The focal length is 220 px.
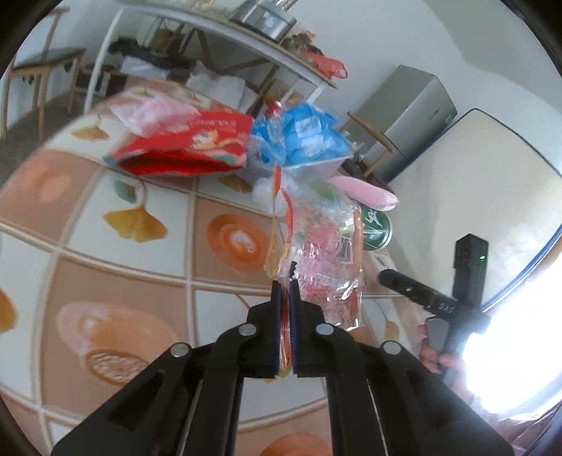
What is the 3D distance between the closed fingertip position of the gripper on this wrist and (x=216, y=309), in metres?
0.05

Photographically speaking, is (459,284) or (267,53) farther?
(267,53)

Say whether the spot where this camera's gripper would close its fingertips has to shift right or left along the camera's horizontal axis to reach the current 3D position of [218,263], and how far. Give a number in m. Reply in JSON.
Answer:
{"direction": "left", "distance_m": 0.050}

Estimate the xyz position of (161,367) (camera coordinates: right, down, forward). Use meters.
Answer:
(-0.041, 0.044, 0.055)

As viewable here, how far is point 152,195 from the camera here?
0.17 meters

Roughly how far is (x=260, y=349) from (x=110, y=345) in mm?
90

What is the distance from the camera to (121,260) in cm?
11.6

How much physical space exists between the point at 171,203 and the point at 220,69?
192.7 centimetres

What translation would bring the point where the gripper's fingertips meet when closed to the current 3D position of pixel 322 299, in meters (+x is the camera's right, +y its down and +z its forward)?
(0.027, 0.005, 0.002)

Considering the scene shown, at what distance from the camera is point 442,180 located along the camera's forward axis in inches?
55.89

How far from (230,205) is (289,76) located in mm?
2173

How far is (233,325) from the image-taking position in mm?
139

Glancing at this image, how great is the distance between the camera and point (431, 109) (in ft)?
4.59

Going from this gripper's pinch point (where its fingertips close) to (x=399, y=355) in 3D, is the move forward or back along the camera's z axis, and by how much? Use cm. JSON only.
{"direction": "back", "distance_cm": 7.0}

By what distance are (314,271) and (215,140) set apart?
0.621 feet

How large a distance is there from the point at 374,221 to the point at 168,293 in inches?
10.65

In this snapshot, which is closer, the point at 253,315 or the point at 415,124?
the point at 253,315

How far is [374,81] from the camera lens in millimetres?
1737

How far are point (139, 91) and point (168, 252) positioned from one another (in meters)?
0.37

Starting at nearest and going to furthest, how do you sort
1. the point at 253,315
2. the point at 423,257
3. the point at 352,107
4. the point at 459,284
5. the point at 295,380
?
the point at 253,315
the point at 295,380
the point at 459,284
the point at 423,257
the point at 352,107

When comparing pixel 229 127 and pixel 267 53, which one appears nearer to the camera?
pixel 229 127

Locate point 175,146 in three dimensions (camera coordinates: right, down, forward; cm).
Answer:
(-11.3, -9.7, 19.6)

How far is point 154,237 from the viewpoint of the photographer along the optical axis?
0.14m

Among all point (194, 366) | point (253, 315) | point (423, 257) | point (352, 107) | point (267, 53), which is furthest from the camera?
point (352, 107)

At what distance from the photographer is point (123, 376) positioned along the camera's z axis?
2.91 inches

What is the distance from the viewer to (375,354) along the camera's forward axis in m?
0.07

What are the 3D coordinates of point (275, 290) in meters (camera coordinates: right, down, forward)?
(-0.003, 0.027, 0.108)
